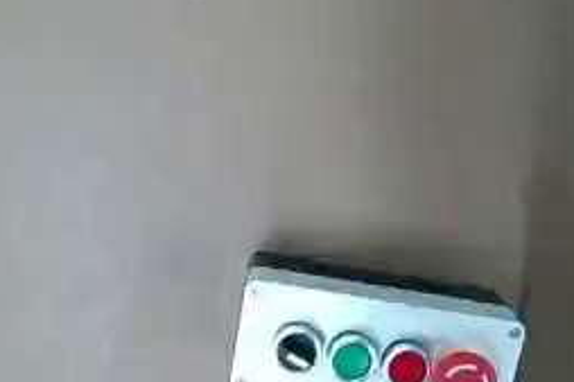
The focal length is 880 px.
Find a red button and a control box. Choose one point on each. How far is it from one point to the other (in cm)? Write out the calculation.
Red button: at (466, 380), depth ≈ 51.2 cm
Control box: at (331, 335), depth ≈ 52.4 cm
Gap across the image ≈ 8.2 cm
Depth gap = 52.4 - 51.2 = 1.2 cm
Total distance = √(gap across the image² + depth gap²) = √(8.2² + 1.2²) = 8.3 cm
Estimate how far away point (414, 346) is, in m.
0.519
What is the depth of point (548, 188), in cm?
57.3
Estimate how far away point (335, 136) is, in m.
0.563
